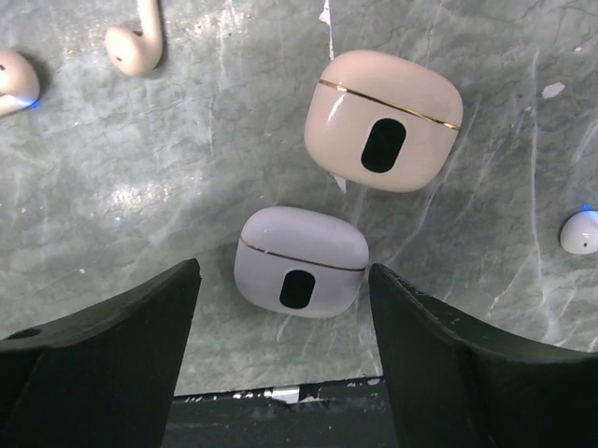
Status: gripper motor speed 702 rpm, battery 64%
<question>How much greater is the camera distance to the white earbud at 579,231 than to the beige case at 383,121?</question>
<answer>35 mm</answer>
<question>How far from the camera would you say the point at 299,261 is?</question>
<answer>142 mm</answer>
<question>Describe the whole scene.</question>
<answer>Two rounded cases, one beige and one pale purple, lie on a worn grey surface. Small earbuds are near the left and right edges, some only partly in view. Two dark gripper fingers reach in from the bottom, on either side of the pale purple case.</answer>
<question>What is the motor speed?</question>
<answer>702 rpm</answer>
<question>What's the depth of the spot at pixel 359,258 in this frame?</question>
<answer>146 mm</answer>
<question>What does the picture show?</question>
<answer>A gripper's dark fingers are positioned around a pale earbud case on a scuffed grey surface, with another case and some earbuds nearby.</answer>
<question>Compute the norm of the vector from the beige case at 383,121 to the point at 299,261.</question>
<answer>60 mm</answer>
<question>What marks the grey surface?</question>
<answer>It has pale streaks, scuffs and scattered light specks.</answer>
